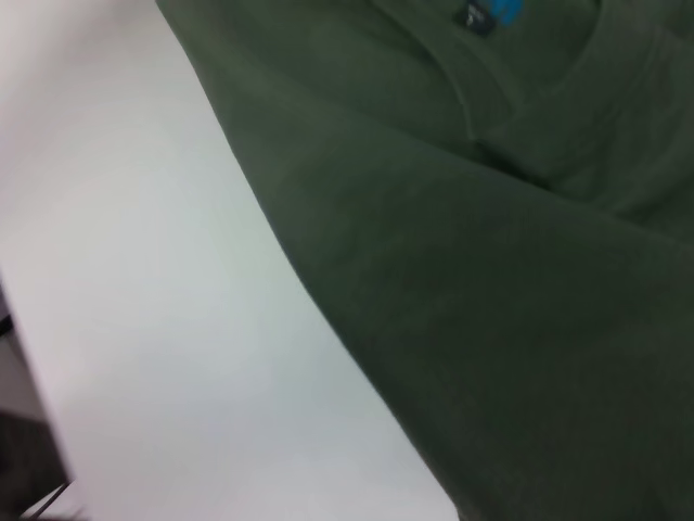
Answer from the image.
pixel (60, 443) depth estimate = 28.7 cm
pixel (168, 395) distance from viewpoint = 28.0 cm
pixel (241, 321) depth estimate = 28.2 cm
pixel (22, 259) distance from lens = 33.8 cm
pixel (45, 342) z distance from camera = 31.2 cm
distance from camera to pixel (182, 498) = 26.0 cm
viewer distance to pixel (244, 370) = 27.2 cm
